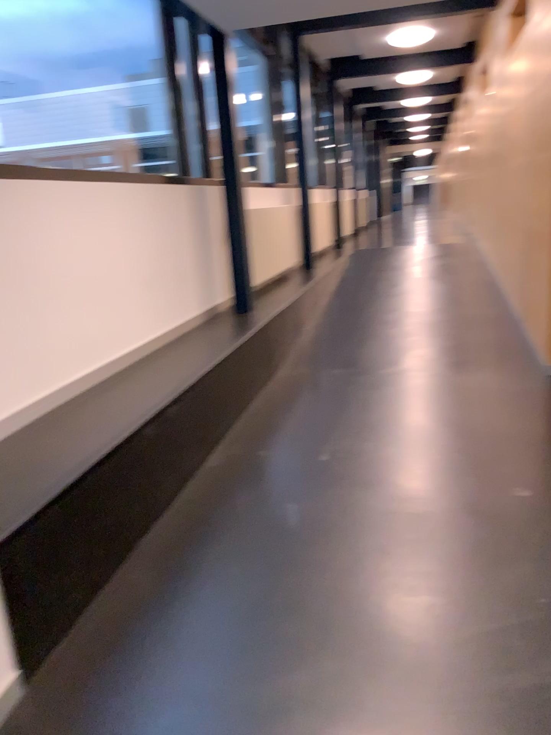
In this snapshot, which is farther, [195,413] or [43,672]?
[195,413]

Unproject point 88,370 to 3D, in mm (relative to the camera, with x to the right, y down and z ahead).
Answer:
(-1033, 61, 3400)

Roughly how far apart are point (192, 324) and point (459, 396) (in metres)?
2.07

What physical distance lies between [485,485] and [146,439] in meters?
1.62

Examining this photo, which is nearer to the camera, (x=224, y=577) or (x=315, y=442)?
(x=224, y=577)

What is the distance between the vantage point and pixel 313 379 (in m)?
4.68

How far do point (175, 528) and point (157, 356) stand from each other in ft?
4.65

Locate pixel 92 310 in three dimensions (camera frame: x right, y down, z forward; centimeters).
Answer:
(-103, -28, 345)

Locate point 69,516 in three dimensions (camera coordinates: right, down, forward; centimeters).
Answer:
(-74, 56, 219)

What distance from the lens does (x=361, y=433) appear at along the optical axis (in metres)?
3.62

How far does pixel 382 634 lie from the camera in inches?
76.7

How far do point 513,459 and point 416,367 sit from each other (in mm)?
1663

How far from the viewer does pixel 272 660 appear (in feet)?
6.15

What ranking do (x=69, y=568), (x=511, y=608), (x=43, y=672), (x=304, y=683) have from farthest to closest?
(x=69, y=568), (x=511, y=608), (x=43, y=672), (x=304, y=683)

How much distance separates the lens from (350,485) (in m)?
2.99

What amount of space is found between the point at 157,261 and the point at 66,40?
1.72m

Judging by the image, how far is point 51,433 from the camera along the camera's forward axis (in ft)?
8.26

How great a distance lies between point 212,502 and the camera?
2918 millimetres

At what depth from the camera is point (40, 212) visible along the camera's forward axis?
9.62 ft

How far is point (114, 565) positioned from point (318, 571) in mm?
839

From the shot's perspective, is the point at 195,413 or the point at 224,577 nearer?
the point at 224,577

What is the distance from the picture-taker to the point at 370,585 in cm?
220

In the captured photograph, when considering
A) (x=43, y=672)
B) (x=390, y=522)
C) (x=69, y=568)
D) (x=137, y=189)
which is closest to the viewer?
(x=43, y=672)
